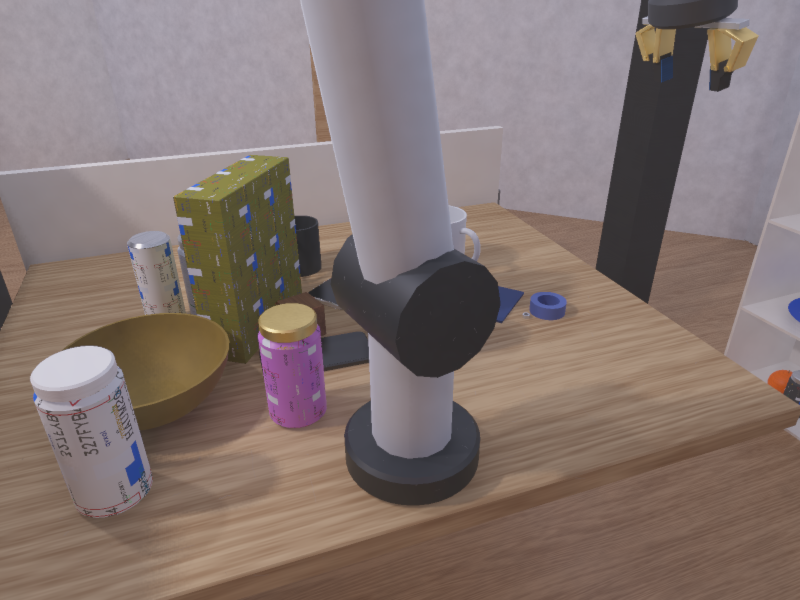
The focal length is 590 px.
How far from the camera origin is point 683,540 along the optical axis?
4.136ft

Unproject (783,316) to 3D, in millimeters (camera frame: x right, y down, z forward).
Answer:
(1027, 44, 1569)

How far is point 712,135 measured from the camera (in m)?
2.542

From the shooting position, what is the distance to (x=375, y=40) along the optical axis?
36.0cm

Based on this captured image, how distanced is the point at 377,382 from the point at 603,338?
0.400m

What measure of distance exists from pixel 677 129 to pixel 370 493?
155.5cm

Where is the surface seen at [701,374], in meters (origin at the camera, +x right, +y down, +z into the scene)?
(0.372, 0.092, 0.722)

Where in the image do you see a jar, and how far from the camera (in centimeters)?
(292, 365), 59.4 centimeters

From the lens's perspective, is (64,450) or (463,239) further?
(463,239)

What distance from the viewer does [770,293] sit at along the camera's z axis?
1.639 meters

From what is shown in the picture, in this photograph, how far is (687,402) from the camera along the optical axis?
0.675 metres

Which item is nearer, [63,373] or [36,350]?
[63,373]

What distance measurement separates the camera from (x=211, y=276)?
695 mm

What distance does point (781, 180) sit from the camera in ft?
4.738

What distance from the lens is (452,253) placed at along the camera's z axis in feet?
1.522

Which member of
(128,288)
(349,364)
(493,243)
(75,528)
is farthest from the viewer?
(493,243)

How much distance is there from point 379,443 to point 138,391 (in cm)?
31.9

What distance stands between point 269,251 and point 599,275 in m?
0.535
